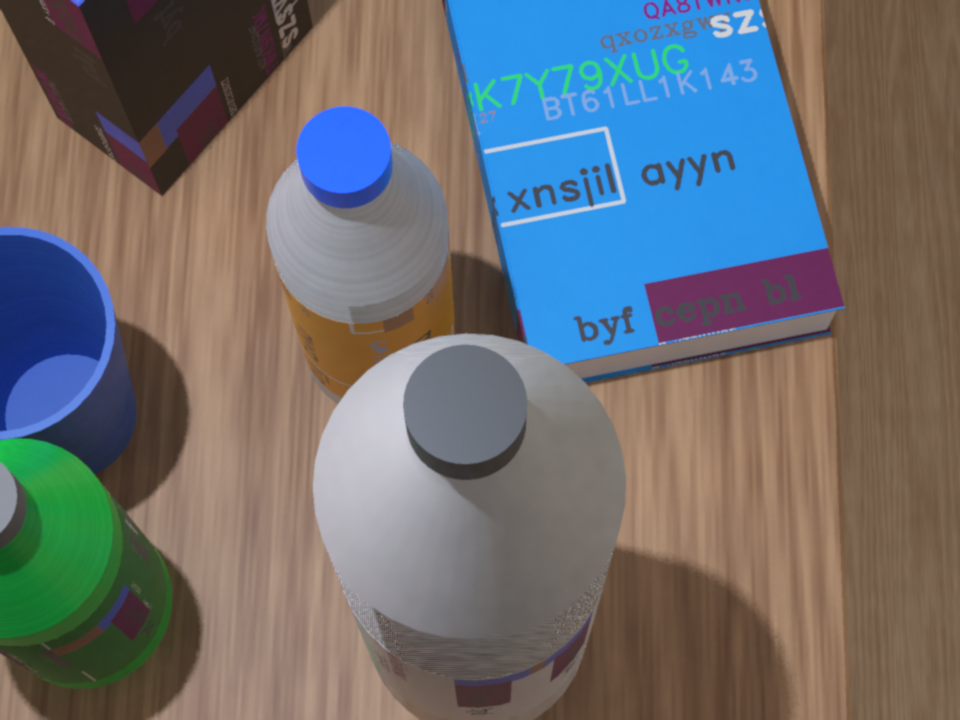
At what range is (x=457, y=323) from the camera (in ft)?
2.58

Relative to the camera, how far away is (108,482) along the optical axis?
76.8 cm

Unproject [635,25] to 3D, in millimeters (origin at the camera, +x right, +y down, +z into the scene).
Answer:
(66, -141, 792)

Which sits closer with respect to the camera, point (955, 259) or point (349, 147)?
point (349, 147)

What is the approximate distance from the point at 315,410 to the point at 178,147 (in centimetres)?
12.5

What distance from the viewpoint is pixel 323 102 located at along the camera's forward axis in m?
0.82

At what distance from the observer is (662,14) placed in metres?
0.79

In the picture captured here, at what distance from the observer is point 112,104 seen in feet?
2.39

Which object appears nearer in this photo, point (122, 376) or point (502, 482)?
point (502, 482)

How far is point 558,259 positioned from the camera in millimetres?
760

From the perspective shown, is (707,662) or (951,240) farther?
(951,240)

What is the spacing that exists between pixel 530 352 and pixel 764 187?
0.27 meters

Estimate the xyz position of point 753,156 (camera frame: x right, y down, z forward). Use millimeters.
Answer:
(113, -84, 773)

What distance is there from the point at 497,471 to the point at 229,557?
31.7 centimetres

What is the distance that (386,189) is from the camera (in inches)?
24.27

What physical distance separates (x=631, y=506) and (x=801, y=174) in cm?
15.3

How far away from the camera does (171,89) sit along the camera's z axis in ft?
2.45
